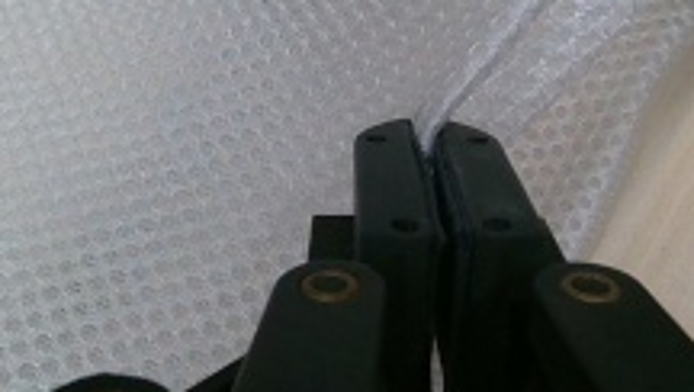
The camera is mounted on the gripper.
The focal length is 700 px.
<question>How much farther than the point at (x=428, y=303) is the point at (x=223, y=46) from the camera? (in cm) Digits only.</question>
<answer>6.7</answer>
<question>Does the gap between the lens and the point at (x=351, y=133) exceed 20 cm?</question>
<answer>No.</answer>
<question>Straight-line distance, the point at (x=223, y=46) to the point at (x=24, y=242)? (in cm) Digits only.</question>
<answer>5.6</answer>
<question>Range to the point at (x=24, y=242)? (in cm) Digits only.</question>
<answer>13.9</answer>
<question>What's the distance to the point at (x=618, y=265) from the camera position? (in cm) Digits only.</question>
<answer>13.9</answer>
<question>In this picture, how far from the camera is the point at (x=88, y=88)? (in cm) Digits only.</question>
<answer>15.1</answer>
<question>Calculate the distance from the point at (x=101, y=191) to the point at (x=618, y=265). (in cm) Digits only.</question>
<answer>10.5</answer>
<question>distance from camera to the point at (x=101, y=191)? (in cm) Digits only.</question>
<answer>14.1</answer>
